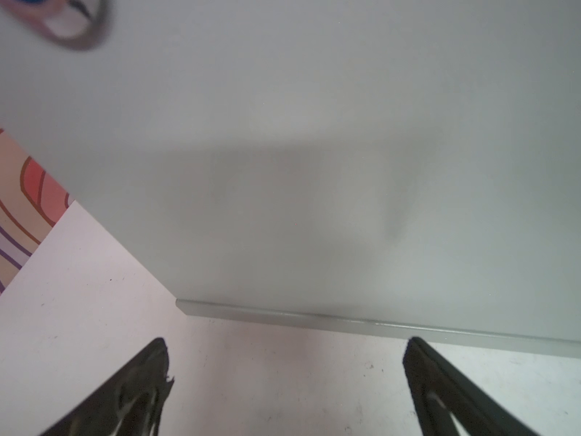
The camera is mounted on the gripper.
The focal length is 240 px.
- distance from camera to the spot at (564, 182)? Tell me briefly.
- The spot at (564, 182) sits about 0.067 meters away.
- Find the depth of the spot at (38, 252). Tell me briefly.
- Somewhere near 0.219 meters.
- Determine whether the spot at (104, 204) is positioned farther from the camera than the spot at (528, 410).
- no
